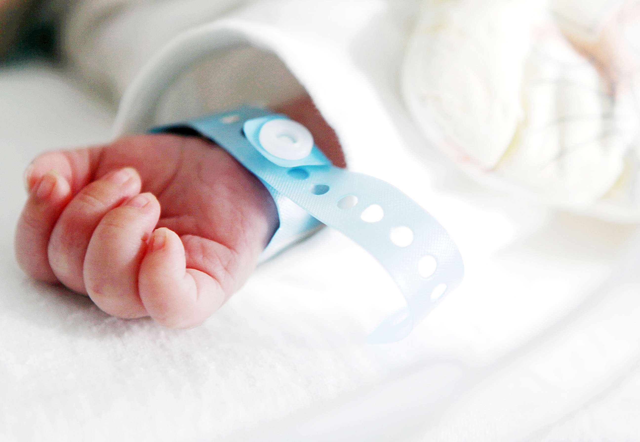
Query: What's the range from the camera to the white snap button on bracelet? (in inches) Leave out the unit.
Result: 5.3
Query: Where along the depth axis is the plastic wristband, counting from the camera? (in inches) Leave out the unit.
Result: 4.9
